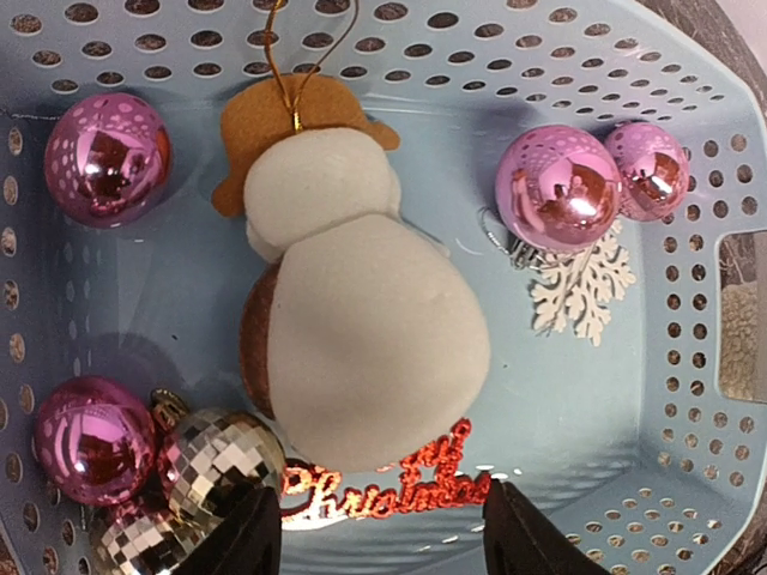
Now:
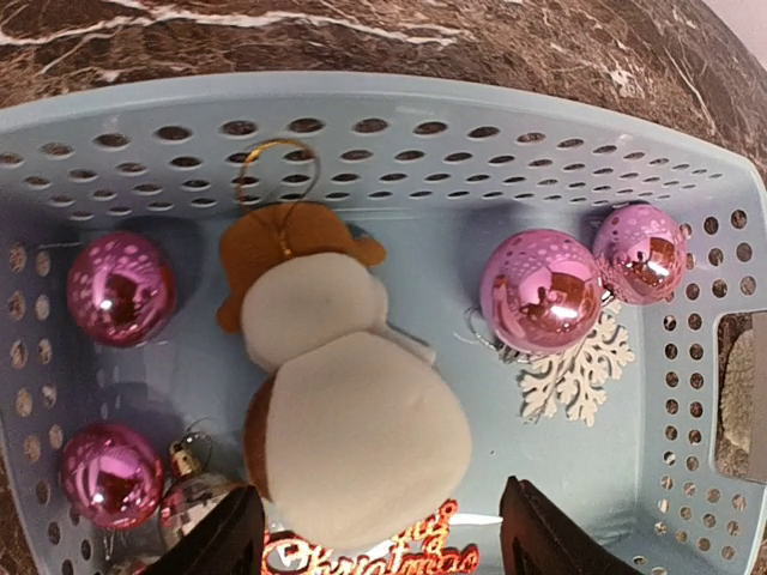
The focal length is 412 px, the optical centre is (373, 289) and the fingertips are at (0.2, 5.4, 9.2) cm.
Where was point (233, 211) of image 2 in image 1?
[236, 88]
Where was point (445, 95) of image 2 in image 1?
out of view
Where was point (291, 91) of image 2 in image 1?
out of view
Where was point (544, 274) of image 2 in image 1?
[565, 165]
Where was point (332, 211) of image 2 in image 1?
[347, 89]
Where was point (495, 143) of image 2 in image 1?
[527, 17]
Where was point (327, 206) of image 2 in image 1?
[342, 83]
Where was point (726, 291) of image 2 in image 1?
[727, 212]
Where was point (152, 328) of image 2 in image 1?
[141, 203]
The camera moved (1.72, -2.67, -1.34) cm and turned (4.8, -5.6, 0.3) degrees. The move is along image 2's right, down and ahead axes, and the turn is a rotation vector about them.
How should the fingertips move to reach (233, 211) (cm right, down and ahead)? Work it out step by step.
In image 1: (236, 88)
Lens distortion: too large to triangulate
Depth by eye ≈ 13.6 cm
Right of the camera ≈ -4.9 cm
Down from the camera ≈ -2.7 cm
From the fingertips = (right, down, depth) - fingertips = (-4.9, -2.7, 13.6) - (0.2, 5.4, 9.2) = (-5.1, -8.1, 4.4) cm
Between the fingers? no
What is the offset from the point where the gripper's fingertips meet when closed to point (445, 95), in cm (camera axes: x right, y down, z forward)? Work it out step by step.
In image 1: out of view, so can't triangulate
Depth by eye ≈ 8.0 cm
Right of the camera ≈ 1.5 cm
Down from the camera ≈ -4.1 cm
From the fingertips = (right, down, depth) - fingertips = (1.5, -4.1, 8.0) - (0.2, 5.4, 9.2) = (1.3, -9.5, -1.2) cm
Between the fingers? no
